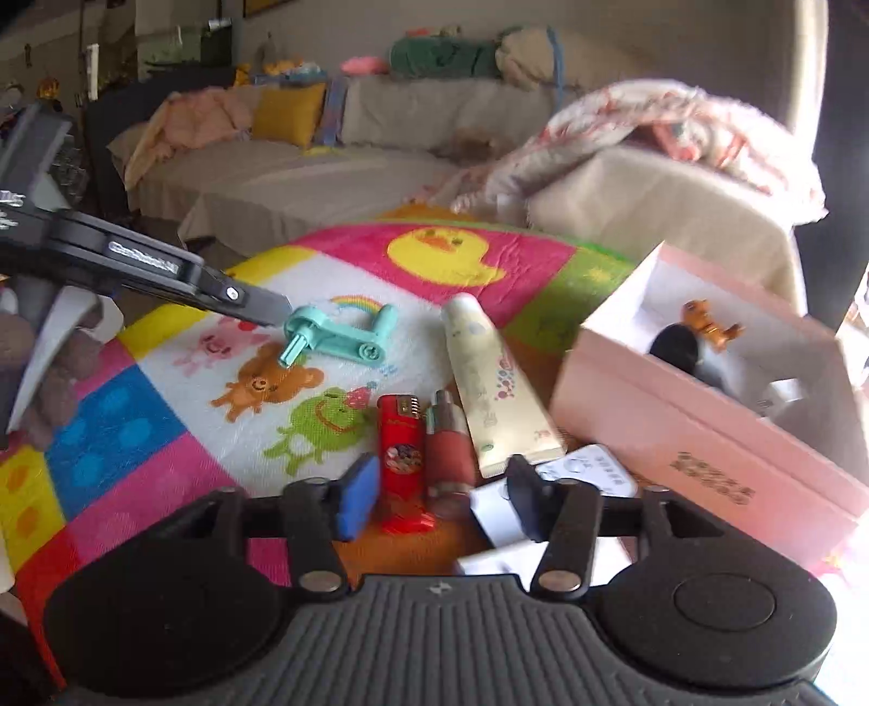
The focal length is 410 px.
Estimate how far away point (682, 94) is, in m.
0.39
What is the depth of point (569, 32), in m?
0.78
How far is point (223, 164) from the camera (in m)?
1.09
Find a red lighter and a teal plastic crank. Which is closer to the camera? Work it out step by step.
Red lighter: pixel (402, 430), depth ≈ 19.6 cm
Teal plastic crank: pixel (309, 329), depth ≈ 24.2 cm
Compare the depths: 19.6 < 24.2
Closer to the camera: red lighter
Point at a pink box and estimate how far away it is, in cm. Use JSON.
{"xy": [749, 456], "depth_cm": 14.4}
